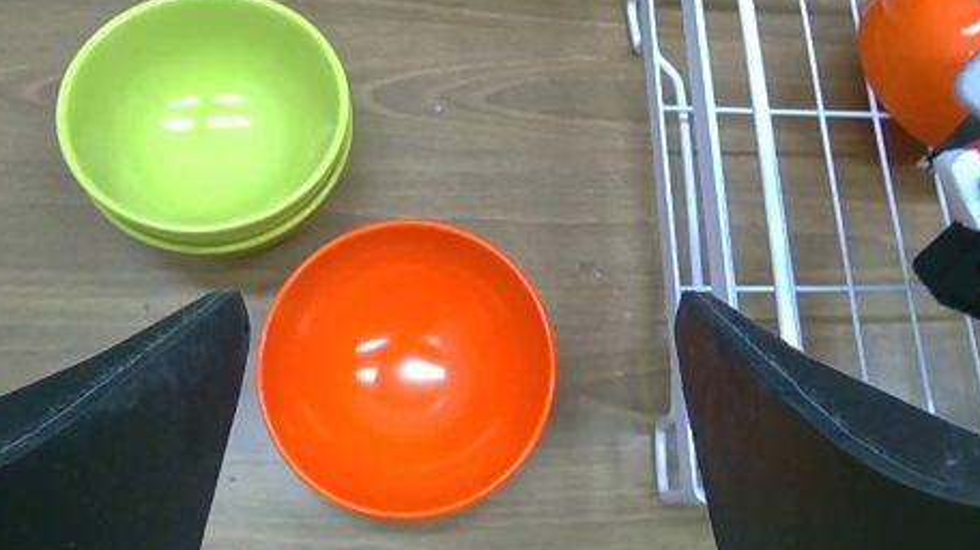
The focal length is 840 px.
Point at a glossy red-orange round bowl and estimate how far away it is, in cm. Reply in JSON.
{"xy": [407, 364], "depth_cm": 34.7}
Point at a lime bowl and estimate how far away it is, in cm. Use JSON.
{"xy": [205, 102], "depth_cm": 36.5}
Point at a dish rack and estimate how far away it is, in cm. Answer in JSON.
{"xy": [798, 145], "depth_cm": 43.4}
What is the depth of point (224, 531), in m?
0.34
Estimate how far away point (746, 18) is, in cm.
28.4
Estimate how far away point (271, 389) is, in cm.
31.1
